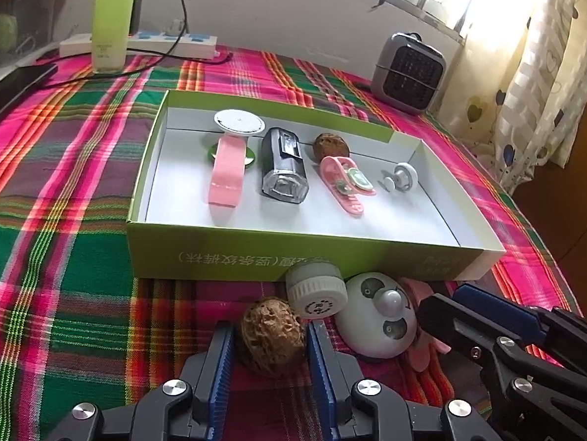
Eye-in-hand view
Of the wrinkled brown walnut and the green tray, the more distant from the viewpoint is the green tray.
